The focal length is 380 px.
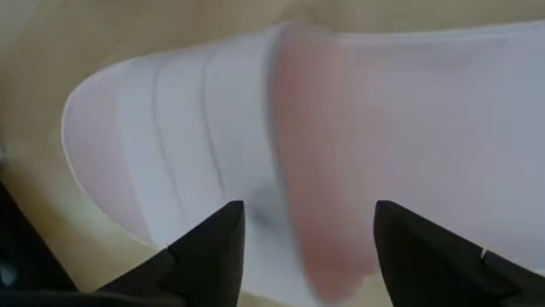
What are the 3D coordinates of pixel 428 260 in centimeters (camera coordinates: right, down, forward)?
(2.8, 1.9, 6.8)

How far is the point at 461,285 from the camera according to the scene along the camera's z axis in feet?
0.207

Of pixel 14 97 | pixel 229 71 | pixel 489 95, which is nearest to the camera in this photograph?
pixel 229 71

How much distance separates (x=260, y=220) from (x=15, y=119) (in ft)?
0.605

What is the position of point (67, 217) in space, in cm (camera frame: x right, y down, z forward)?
(-12.0, 3.7, 21.8)

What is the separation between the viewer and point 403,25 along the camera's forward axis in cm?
14.0

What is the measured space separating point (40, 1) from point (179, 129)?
0.139 m

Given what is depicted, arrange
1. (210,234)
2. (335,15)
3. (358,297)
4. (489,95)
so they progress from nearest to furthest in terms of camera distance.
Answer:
(210,234)
(489,95)
(335,15)
(358,297)

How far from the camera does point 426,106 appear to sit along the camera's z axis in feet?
0.428

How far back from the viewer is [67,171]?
0.210 metres

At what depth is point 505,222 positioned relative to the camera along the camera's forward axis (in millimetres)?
127

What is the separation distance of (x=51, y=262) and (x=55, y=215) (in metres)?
0.030

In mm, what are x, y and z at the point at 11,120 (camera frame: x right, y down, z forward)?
(-152, -19, 216)

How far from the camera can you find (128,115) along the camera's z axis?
0.408ft

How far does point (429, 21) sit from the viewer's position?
0.137 m

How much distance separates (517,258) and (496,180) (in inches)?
1.08

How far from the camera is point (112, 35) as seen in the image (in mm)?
181

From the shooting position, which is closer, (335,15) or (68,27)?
(335,15)

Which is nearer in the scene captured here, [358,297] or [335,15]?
[335,15]

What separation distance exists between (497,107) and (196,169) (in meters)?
0.098

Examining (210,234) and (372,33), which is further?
(372,33)

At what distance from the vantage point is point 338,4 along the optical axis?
14.5 cm

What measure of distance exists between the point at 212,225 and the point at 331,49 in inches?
3.25
